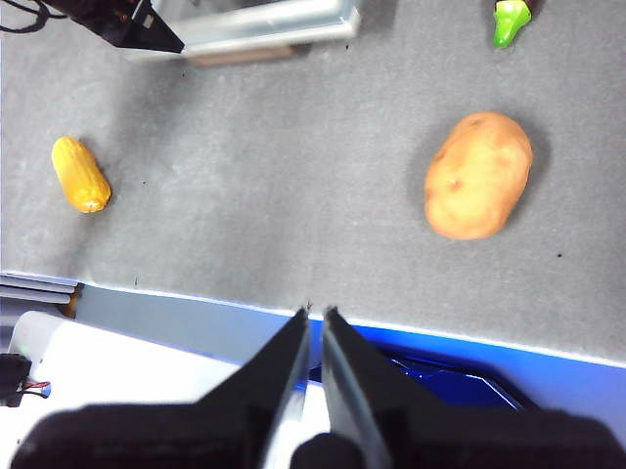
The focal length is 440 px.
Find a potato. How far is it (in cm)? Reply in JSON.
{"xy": [478, 175], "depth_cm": 28.4}
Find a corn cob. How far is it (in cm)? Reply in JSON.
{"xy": [81, 175], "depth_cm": 52.2}
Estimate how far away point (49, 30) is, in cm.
71.1
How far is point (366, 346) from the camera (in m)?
0.103
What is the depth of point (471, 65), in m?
0.365
